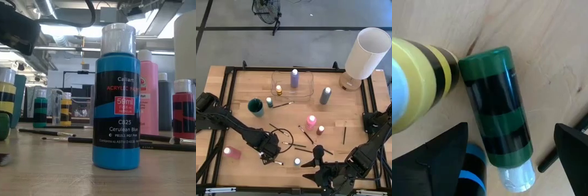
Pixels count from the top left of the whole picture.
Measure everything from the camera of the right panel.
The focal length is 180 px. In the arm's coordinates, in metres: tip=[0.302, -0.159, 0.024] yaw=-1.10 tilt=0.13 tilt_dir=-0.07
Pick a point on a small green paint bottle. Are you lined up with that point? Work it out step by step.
Small green paint bottle: pixel (495, 109)
Going straight down, the gripper lands at: (510, 130)
Error right in the picture ~ -0.010 m
Error up in the picture ~ 0.014 m
Picture right, in the arm's axes = (cos(yaw), sin(yaw)) = (cos(-1.10), sin(-1.10)) = (0.454, -0.891)
Picture up, in the arm's axes = (-sin(yaw), cos(yaw)) = (0.891, 0.454)
Move = error right * picture right + error up * picture up = -0.010 * (0.454, -0.891) + 0.014 * (0.891, 0.454) = (0.008, 0.015) m
Goal = tip + move = (0.302, -0.159) + (0.008, 0.015) = (0.310, -0.144) m
Distance to move = sqrt(0.008**2 + 0.015**2) = 0.017 m
Lined up (within 0.02 m)? 0.017 < 0.02, so yes
